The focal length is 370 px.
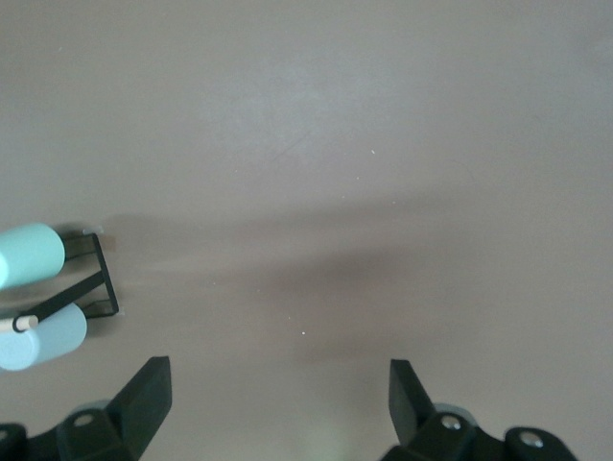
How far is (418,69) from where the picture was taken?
0.51 metres

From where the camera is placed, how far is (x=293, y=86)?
0.51 m

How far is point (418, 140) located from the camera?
0.53 meters

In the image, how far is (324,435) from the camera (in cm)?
63.3

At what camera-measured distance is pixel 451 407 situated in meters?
0.61

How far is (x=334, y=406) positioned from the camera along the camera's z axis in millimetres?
621

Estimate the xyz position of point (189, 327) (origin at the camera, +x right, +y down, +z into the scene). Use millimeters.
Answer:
(-187, 156, 591)

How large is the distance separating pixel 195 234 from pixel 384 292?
30.2cm

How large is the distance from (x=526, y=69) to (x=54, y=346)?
28.16 inches

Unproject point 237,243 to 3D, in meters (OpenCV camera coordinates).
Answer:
(-0.104, 0.020, 0.561)

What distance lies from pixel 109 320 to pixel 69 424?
54.8 cm

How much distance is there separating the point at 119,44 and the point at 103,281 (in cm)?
33.8

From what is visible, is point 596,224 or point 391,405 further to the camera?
point 596,224

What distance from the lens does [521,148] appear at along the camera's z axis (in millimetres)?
530

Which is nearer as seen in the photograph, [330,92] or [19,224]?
[330,92]

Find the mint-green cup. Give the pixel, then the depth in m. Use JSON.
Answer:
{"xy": [30, 254], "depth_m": 0.432}

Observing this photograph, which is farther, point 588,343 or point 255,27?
point 588,343

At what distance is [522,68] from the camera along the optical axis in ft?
1.66
